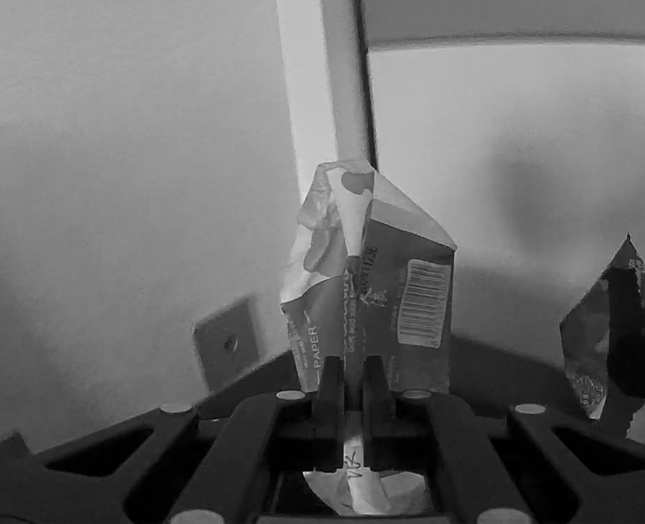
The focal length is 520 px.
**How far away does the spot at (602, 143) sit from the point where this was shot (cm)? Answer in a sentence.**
The camera is separated from the spot at (602, 143) by 48.3 centimetres.

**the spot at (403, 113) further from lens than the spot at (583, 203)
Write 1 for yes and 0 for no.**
1

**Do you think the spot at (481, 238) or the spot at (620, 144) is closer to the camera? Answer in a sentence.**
For the spot at (481, 238) versus the spot at (620, 144), closer to the camera is the spot at (620, 144).

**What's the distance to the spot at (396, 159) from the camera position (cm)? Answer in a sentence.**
The distance from the camera to the spot at (396, 159) is 65.6 centimetres.

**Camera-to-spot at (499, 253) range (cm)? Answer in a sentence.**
In camera coordinates, the spot at (499, 253) has a depth of 60.3 centimetres.

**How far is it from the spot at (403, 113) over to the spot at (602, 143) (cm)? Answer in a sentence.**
The distance of the spot at (403, 113) from the spot at (602, 143) is about 24.9 centimetres.

